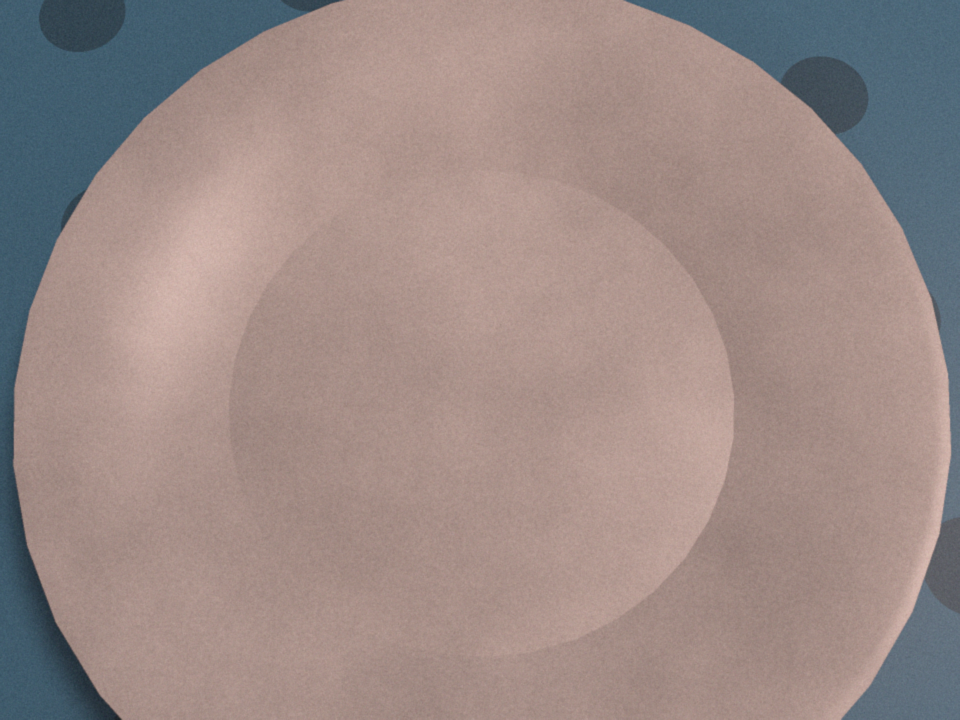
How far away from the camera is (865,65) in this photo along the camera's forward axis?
291 millimetres

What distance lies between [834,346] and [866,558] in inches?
1.69

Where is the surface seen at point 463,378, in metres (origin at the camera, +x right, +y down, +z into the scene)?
(-0.003, 0.004, 0.264)

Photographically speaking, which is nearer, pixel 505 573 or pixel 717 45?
pixel 505 573

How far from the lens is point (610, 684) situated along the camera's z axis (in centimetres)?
24.1

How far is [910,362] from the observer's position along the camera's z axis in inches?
9.94

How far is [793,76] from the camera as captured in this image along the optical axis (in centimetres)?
29.0

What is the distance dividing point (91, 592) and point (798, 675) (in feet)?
0.432

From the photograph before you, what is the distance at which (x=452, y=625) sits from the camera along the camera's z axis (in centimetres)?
24.9

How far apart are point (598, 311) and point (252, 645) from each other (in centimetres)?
9.7

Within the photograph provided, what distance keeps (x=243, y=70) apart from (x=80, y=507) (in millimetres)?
97

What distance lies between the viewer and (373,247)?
273mm

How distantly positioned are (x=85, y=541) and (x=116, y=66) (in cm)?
11.2

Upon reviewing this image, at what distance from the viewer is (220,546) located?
250mm

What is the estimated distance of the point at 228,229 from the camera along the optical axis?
269 mm

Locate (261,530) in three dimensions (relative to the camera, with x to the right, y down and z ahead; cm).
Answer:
(-4.3, 3.4, 25.5)

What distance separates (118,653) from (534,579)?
7.9cm

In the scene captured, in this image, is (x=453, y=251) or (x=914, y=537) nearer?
(x=914, y=537)

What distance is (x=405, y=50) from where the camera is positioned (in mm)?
277

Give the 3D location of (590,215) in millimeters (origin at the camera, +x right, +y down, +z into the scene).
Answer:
(24, -31, 275)

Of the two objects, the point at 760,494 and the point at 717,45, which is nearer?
the point at 760,494
